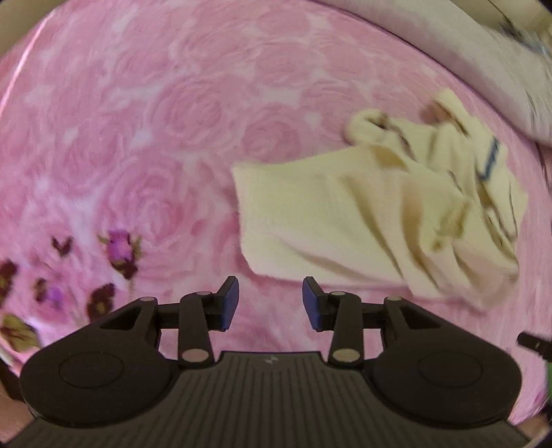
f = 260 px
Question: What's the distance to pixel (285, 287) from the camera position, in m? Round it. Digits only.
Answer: 0.23

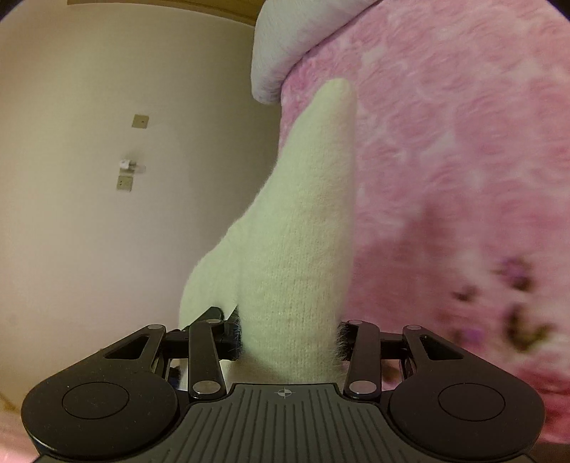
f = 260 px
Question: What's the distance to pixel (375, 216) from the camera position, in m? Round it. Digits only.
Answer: 0.38

